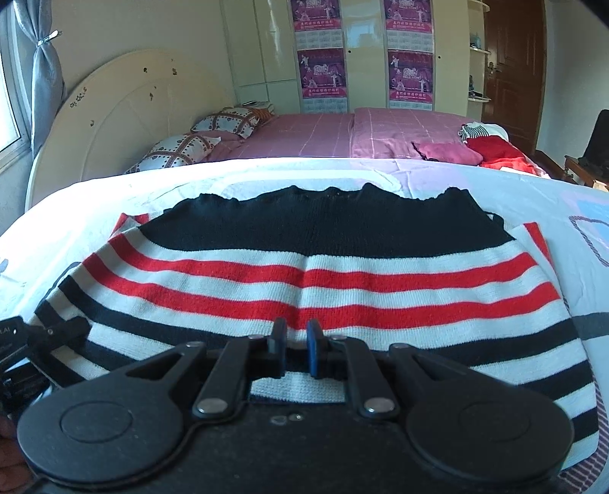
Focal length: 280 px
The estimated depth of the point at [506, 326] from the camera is 6.0 in.
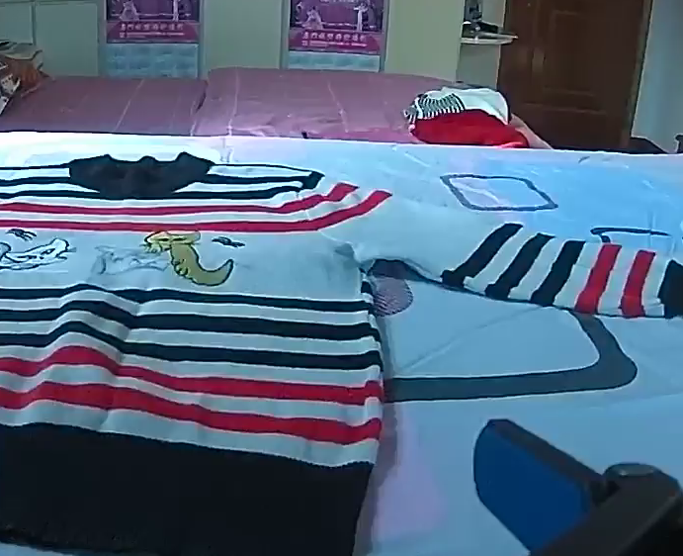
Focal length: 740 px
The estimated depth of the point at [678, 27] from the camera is 136.4 in.
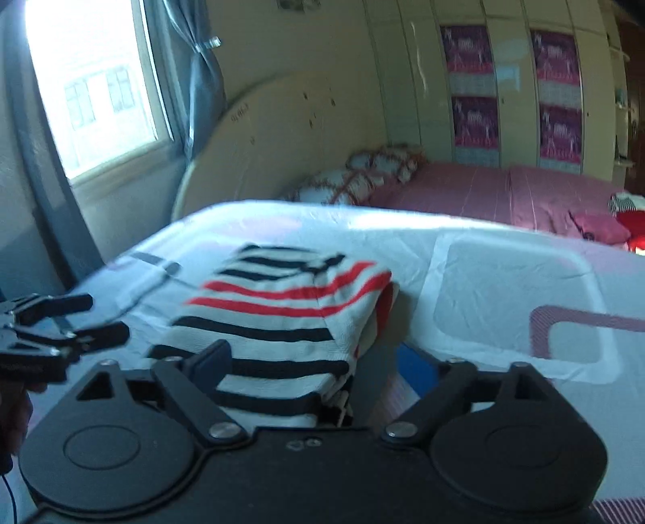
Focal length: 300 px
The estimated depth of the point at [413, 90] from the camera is 86.5 in.
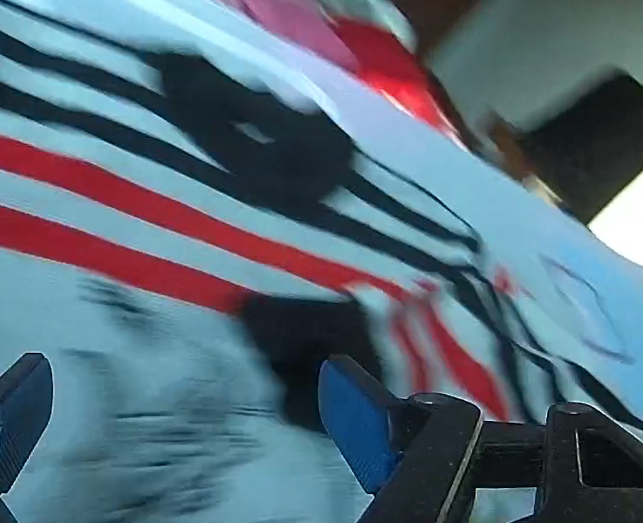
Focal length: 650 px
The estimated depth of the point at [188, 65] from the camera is 12.9 in.
